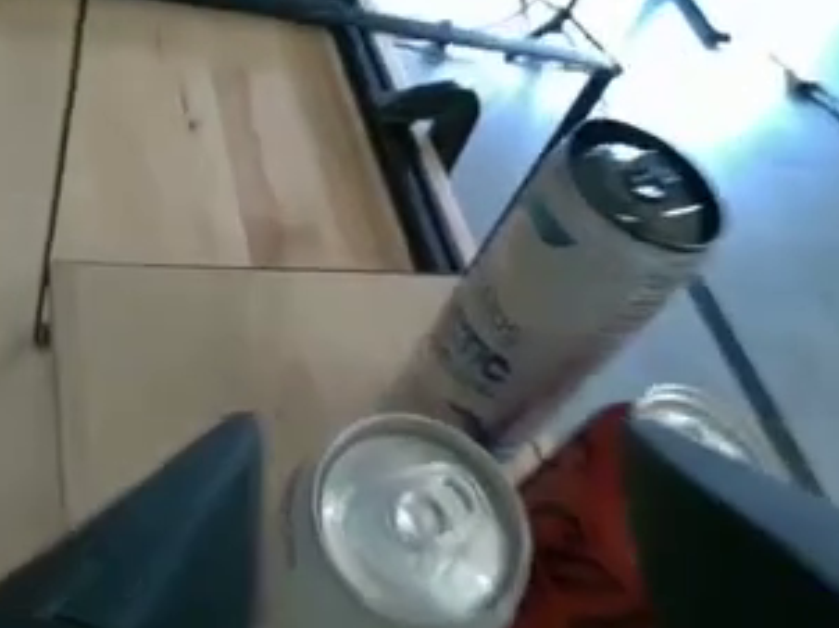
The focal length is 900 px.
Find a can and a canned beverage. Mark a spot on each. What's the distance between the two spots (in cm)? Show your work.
Can: at (607, 232), depth ≈ 25.6 cm
Canned beverage: at (398, 562), depth ≈ 20.0 cm
Gap in the image plane ≈ 9.8 cm
Depth gap = 25.6 - 20.0 = 5.6 cm
Total distance = √(gap in the image plane² + depth gap²) = √(9.8² + 5.6²) = 11.3 cm
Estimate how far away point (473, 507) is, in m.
0.215
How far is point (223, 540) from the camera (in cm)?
8.1
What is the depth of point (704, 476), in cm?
8.6
